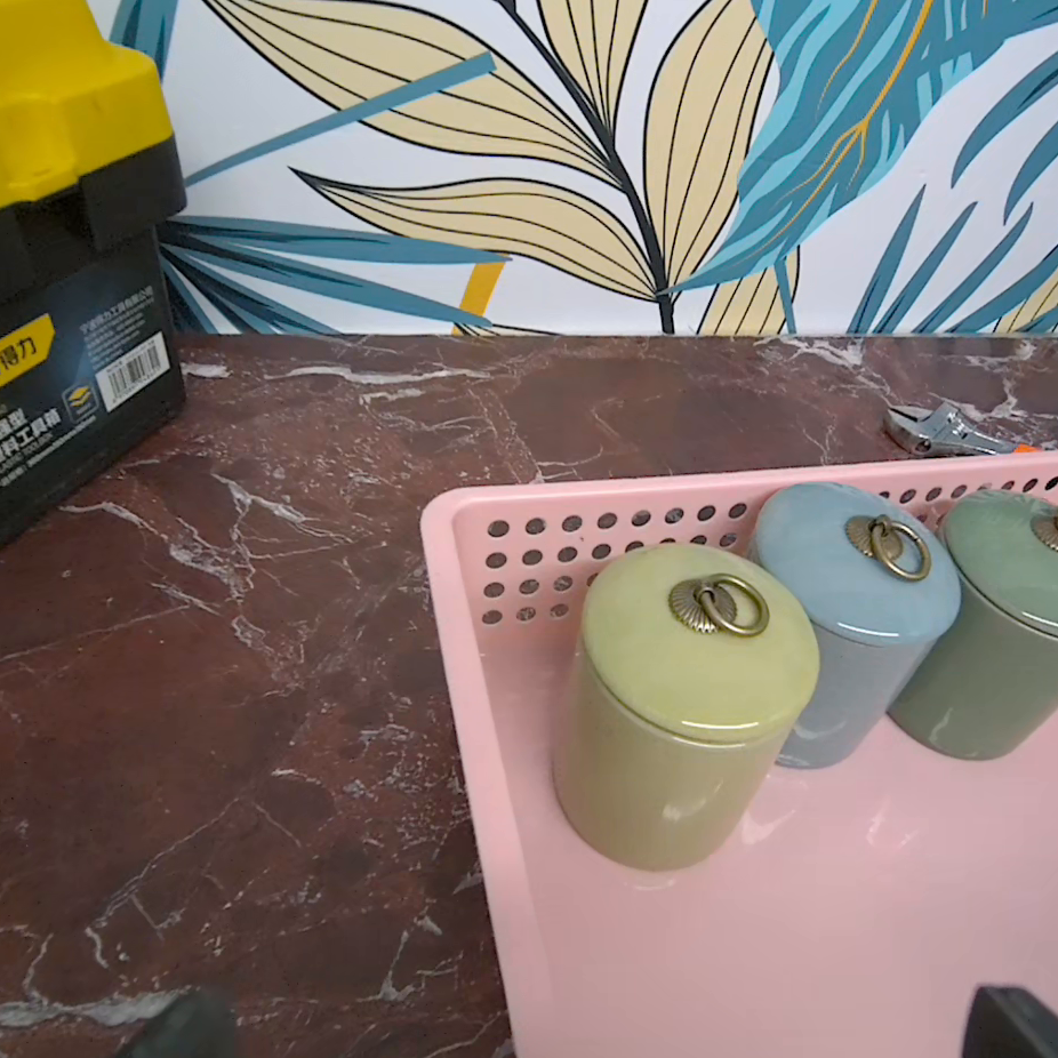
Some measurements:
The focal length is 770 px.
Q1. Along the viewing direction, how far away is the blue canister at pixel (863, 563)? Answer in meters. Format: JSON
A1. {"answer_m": 0.277}

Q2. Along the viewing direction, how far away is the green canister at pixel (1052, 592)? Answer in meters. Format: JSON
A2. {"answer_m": 0.292}

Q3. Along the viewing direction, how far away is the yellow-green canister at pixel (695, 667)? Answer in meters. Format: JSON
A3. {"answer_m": 0.233}

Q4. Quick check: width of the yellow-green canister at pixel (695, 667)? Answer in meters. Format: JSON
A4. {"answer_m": 0.070}

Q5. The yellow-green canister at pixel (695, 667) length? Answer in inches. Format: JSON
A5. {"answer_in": 4.4}

